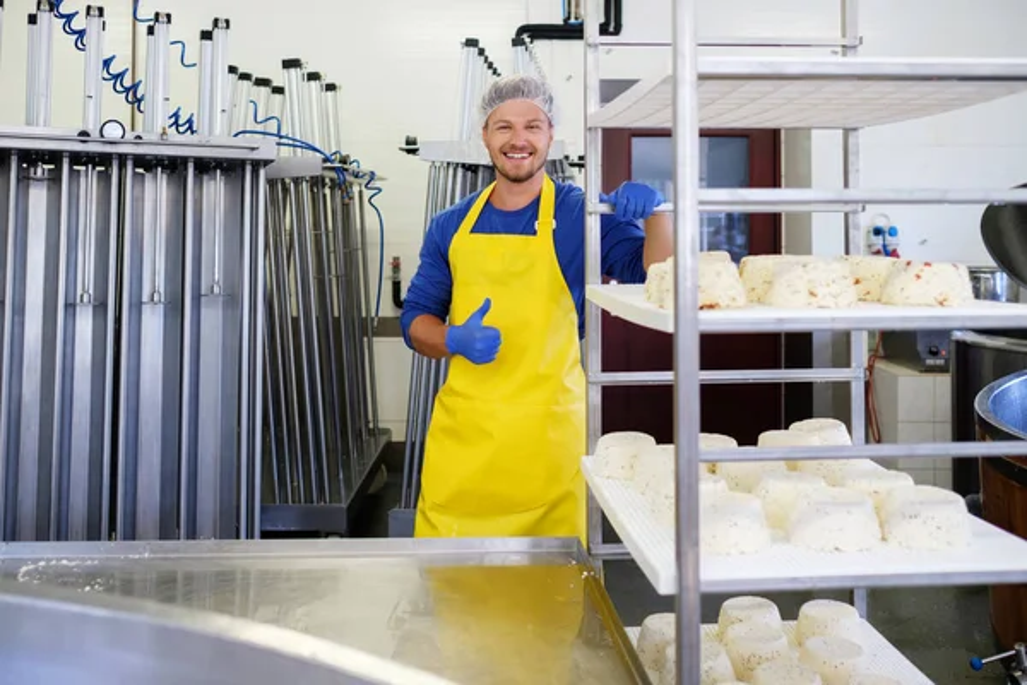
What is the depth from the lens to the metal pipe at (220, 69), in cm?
262.1
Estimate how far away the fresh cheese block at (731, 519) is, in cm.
94.2
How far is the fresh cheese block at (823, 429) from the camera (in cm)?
130.6
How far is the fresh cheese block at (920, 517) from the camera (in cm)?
95.2
